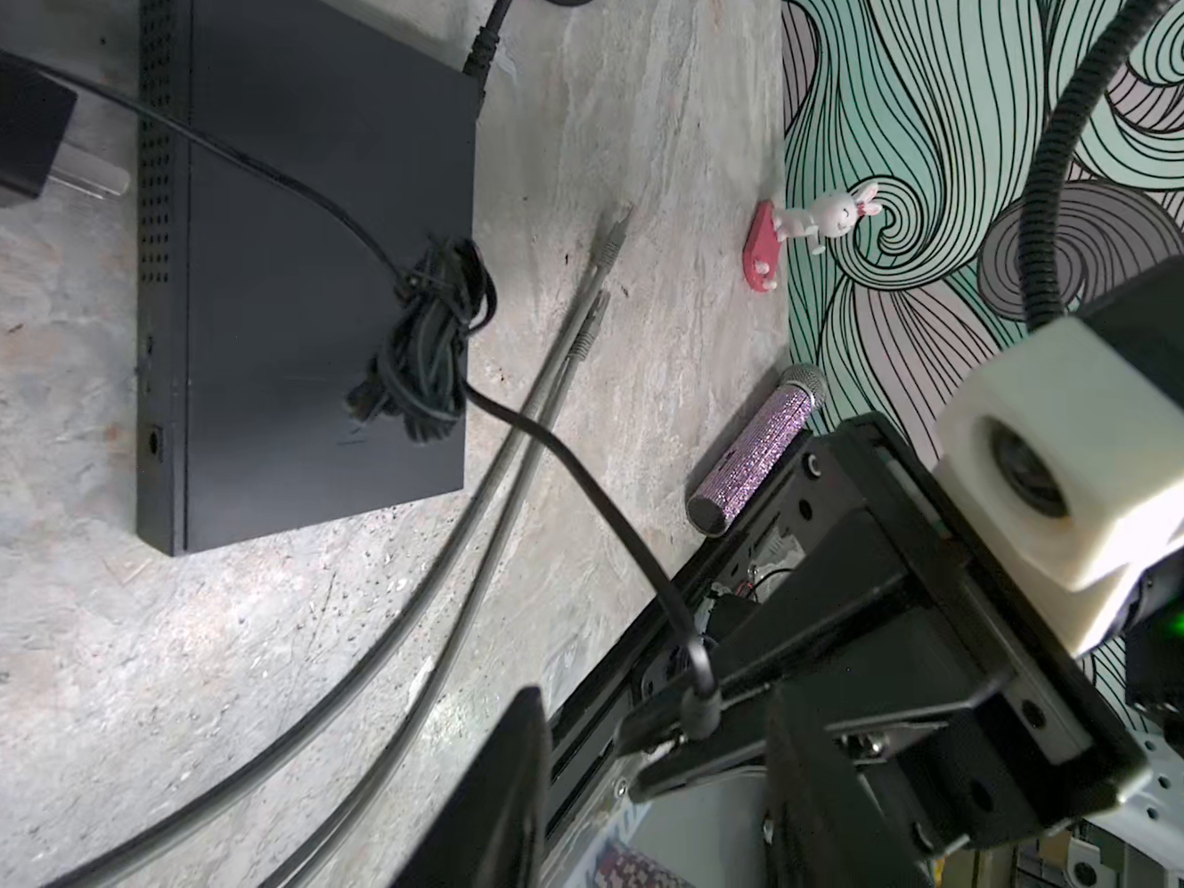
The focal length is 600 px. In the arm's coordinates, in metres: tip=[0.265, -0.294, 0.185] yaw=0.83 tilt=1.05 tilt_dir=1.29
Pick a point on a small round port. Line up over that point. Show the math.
Small round port: pixel (154, 443)
Where the gripper would land: (211, 538)
Gap right in the image ≈ -0.007 m
Gap up in the image ≈ 0.026 m
Image right, in the arm's axes = (cos(yaw), sin(yaw)) = (cos(0.83), sin(0.83)) = (0.675, 0.738)
Image up, in the arm's axes = (-sin(yaw), cos(yaw)) = (-0.738, 0.675)
Move = gap right × image right + gap up × image up = -0.007 × (0.675, 0.738) + 0.026 × (-0.738, 0.675) = (-0.024, 0.012) m
Goal = tip + move = (0.265, -0.294) + (-0.024, 0.012) = (0.241, -0.282) m
Distance to move = √((-0.024)² + 0.012²) = 0.027 m
Lined up before moving (within 0.02 m)? 0.027 ≥ 0.02, so no
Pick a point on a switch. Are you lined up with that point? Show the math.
Switch: pixel (306, 256)
Where the gripper would land: (211, 538)
Gap right in the image ≈ 0.030 m
Gap up in the image ≈ 0.077 m
Image right, in the arm's axes = (cos(yaw), sin(yaw)) = (cos(0.83), sin(0.83)) = (0.675, 0.738)
Image up, in the arm's axes = (-sin(yaw), cos(yaw)) = (-0.738, 0.675)
Move = gap right × image right + gap up × image up = 0.030 × (0.675, 0.738) + 0.077 × (-0.738, 0.675) = (-0.037, 0.074) m
Goal = tip + move = (0.265, -0.294) + (-0.037, 0.074) = (0.228, -0.220) m
Distance to move = √((-0.037)² + 0.074²) = 0.083 m
Lined up (within 0.02 m)? 0.083 ≥ 0.02, so no
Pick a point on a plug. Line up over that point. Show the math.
Plug: pixel (697, 706)
Where the gripper would land: (211, 538)
Gap right in the image ≈ 0.037 m
Gap up in the image ≈ -0.021 m
Image right, in the arm's axes = (cos(yaw), sin(yaw)) = (cos(0.83), sin(0.83)) = (0.675, 0.738)
Image up, in the arm's axes = (-sin(yaw), cos(yaw)) = (-0.738, 0.675)
Move = gap right × image right + gap up × image up = 0.037 × (0.675, 0.738) + (-0.021) × (-0.738, 0.675) = (0.040, 0.013) m
Goal = tip + move = (0.265, -0.294) + (0.040, 0.013) = (0.305, -0.281) m
Distance to move = √(0.040² + 0.013²) = 0.042 m
Lined up before moving (within 0.02 m)? 0.042 ≥ 0.02, so no
